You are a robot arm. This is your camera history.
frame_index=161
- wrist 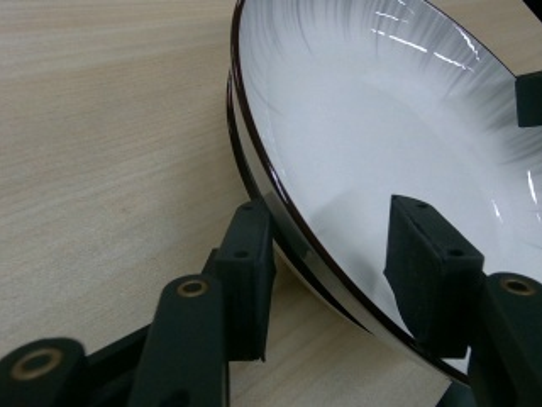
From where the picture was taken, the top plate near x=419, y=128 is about 7.4 inches away.
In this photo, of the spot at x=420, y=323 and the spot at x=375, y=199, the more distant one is the spot at x=375, y=199.
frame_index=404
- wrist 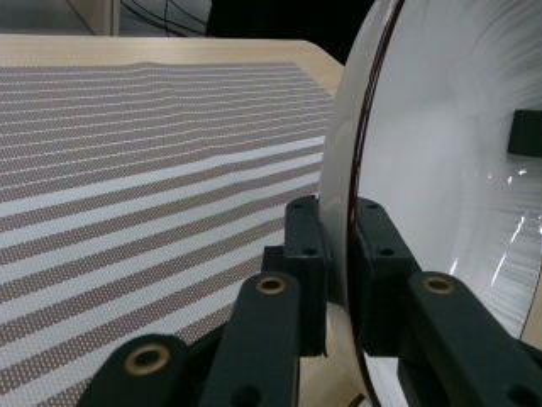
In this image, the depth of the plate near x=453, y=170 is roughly 6.8 inches.
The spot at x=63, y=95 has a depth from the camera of 12.9 inches.
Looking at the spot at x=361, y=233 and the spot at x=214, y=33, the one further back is the spot at x=214, y=33.
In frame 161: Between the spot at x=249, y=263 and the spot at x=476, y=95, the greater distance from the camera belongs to the spot at x=476, y=95.
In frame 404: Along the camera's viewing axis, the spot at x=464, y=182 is 7.0 inches out.
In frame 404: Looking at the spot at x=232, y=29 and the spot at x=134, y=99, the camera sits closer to the spot at x=134, y=99.
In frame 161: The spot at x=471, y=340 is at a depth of 2.7 inches.
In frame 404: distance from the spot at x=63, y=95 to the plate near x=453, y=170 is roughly 12.5 inches
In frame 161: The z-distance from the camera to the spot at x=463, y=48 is 7.6 inches.
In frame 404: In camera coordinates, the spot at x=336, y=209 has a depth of 3.4 inches.
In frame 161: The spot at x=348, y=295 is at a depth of 3.3 inches.
